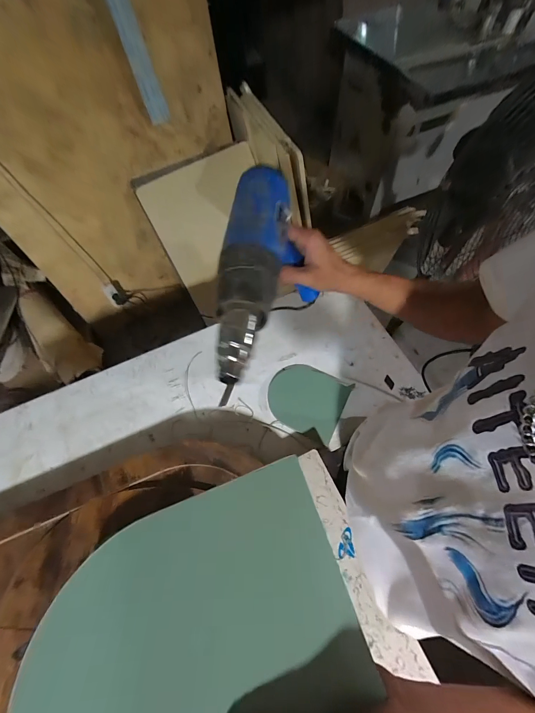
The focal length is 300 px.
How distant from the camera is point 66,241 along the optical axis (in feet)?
4.388

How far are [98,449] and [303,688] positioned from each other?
635 millimetres

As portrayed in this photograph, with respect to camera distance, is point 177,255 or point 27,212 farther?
point 177,255

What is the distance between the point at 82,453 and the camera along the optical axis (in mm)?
656

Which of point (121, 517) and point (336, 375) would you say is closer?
point (121, 517)

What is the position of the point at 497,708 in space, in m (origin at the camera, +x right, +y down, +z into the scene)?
(0.161, 0.247, 0.207)

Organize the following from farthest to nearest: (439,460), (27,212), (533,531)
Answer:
(27,212) → (439,460) → (533,531)

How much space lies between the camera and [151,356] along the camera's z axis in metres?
0.770

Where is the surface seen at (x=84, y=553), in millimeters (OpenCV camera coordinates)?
(-321, 347, 521)

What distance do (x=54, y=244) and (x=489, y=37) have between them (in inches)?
90.00

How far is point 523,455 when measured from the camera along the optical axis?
18.8 centimetres

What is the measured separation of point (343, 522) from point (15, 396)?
1702mm

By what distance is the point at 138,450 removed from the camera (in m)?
0.659

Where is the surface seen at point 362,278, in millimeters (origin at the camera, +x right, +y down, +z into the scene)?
(134, -109, 414)

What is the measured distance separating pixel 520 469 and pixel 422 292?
11.68 inches

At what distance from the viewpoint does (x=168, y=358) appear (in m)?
0.771

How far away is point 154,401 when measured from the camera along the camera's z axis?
698mm

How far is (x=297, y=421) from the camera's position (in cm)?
67.3

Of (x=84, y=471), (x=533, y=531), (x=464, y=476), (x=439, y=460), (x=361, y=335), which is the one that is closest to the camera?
(x=533, y=531)

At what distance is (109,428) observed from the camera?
678 mm

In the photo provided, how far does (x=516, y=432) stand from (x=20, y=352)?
1874mm

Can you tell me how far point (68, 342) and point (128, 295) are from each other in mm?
382

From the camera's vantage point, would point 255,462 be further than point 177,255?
No
